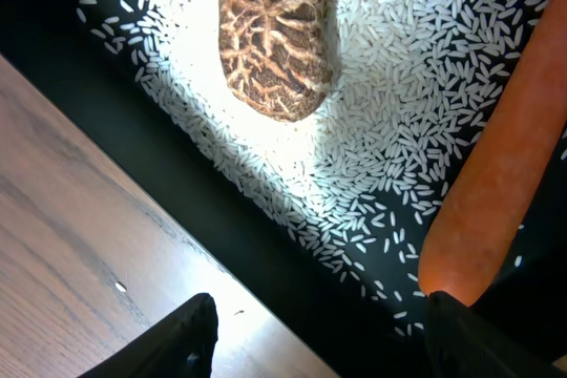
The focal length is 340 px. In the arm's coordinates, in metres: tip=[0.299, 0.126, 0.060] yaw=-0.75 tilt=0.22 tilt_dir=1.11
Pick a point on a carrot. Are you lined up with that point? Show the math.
Carrot: at (487, 201)
Going straight down, the gripper lands at: (328, 226)
Gap right in the image ≈ 0.061 m
Gap up in the image ≈ 0.021 m
Image right, in the arm's axes = (cos(yaw), sin(yaw)) = (cos(-0.75), sin(-0.75)) = (0.732, -0.682)
Image up, in the arm's axes = (-sin(yaw), cos(yaw)) = (0.682, 0.732)
Move = gap right * image right + gap up * image up = 0.061 * (0.732, -0.682) + 0.021 * (0.682, 0.732) = (0.059, -0.026) m
New position = tip + move = (0.299, 0.126) + (0.059, -0.026) = (0.358, 0.100) m
Length of the move = sqrt(0.059^2 + (-0.026)^2) = 0.064 m
Lined up (within 0.02 m)? 0.064 >= 0.02, so no
